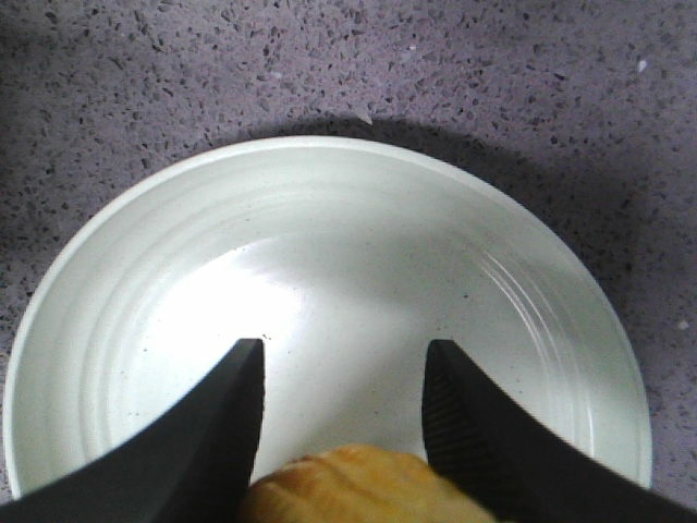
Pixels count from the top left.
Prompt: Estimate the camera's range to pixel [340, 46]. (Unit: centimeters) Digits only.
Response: 17.3

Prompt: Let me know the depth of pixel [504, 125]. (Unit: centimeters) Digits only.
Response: 17.3

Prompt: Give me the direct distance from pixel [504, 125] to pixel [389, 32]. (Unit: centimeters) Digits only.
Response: 4.7

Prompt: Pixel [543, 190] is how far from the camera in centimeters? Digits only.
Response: 17.5

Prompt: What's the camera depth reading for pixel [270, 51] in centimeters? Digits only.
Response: 17.6

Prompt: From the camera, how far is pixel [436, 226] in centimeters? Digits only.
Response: 16.4

